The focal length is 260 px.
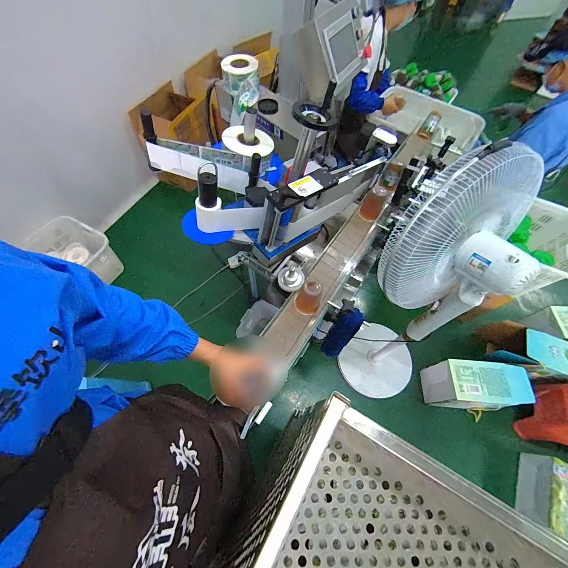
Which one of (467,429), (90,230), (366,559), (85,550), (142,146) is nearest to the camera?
(85,550)

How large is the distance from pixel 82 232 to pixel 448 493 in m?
2.041

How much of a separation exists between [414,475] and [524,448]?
1772 millimetres

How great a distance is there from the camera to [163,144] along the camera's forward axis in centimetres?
86.7

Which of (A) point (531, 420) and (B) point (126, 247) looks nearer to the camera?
(A) point (531, 420)

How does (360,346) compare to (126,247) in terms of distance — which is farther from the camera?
(126,247)

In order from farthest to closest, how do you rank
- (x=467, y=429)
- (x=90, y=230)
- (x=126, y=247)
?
1. (x=126, y=247)
2. (x=90, y=230)
3. (x=467, y=429)

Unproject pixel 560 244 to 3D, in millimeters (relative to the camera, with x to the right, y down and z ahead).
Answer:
(1329, -191, 1250)

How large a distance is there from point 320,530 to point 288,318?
0.524 metres

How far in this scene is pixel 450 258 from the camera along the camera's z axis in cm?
71.4

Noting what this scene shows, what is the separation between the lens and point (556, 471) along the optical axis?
3.996 feet

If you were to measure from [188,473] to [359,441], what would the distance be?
10.92 inches

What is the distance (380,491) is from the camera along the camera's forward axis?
0.422 meters

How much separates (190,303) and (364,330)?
3.796ft

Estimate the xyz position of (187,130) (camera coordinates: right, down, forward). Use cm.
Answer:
(-66.6, -106.2, 180.0)

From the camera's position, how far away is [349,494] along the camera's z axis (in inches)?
16.50

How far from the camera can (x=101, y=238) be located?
1.649 metres

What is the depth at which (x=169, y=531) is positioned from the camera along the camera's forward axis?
305 millimetres

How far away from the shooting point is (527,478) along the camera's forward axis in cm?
124.6

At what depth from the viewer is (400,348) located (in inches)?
57.46

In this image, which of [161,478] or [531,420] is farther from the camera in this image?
[531,420]

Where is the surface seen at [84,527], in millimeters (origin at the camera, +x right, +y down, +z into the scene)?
(-155, 189, 202)

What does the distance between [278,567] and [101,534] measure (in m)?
0.293
